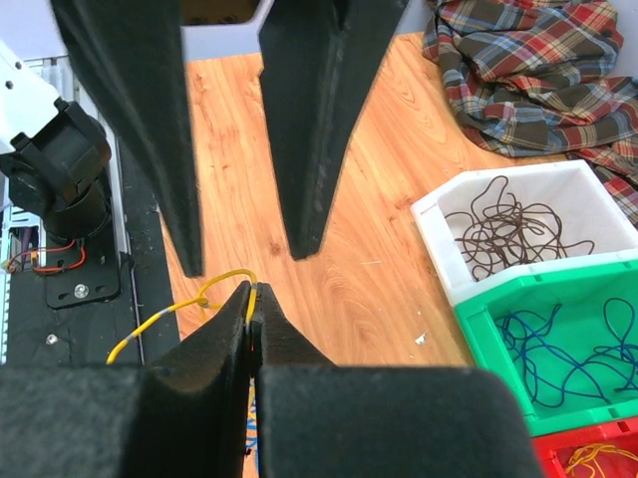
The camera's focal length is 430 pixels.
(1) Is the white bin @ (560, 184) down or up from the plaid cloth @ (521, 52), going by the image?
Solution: down
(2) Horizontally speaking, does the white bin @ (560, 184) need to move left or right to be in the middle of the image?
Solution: left
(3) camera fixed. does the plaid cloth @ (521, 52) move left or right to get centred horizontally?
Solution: left
